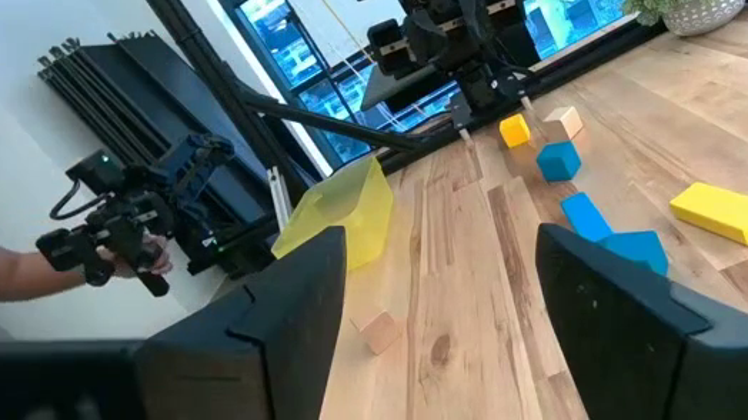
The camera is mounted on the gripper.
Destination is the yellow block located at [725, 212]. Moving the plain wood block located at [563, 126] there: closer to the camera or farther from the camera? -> closer
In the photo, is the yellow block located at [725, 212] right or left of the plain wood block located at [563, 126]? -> right
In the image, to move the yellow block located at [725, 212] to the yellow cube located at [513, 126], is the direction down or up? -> up
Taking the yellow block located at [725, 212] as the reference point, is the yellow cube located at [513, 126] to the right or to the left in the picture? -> left
